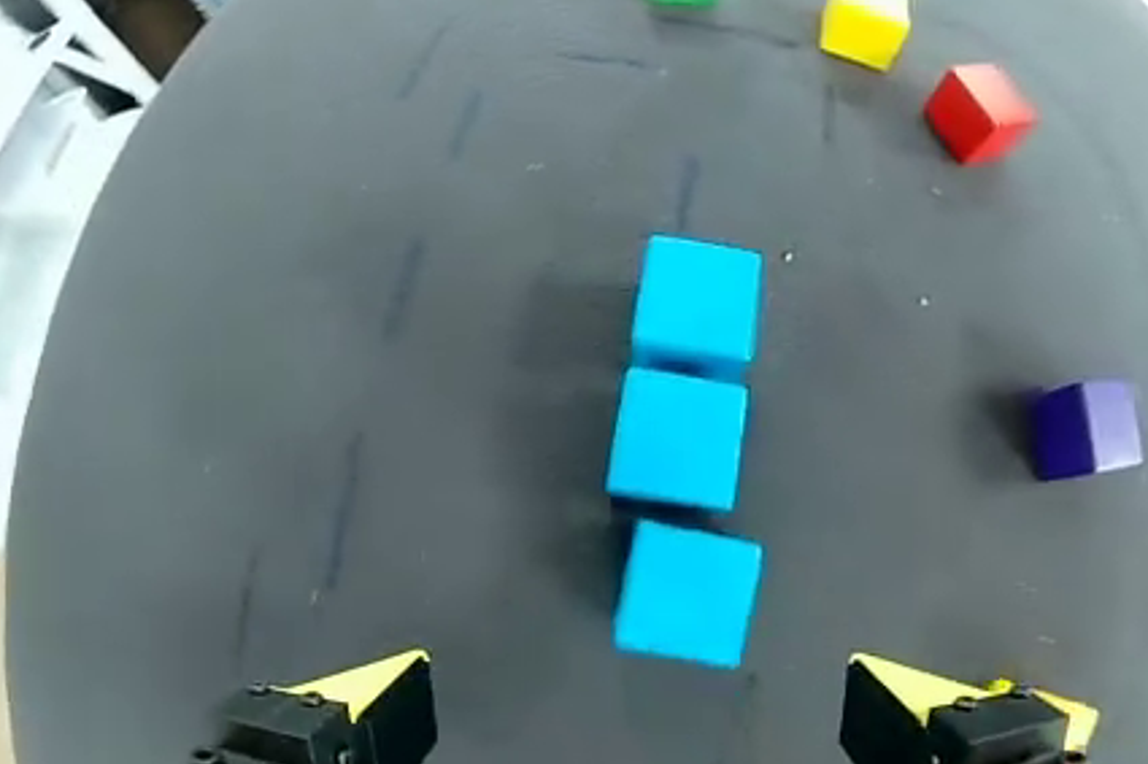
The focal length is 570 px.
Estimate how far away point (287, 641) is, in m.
0.152
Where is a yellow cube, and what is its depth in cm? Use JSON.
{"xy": [865, 22], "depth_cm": 16.2}
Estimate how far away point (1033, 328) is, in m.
0.173
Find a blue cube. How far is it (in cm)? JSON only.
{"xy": [692, 584], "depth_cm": 13.0}
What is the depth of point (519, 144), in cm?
17.5
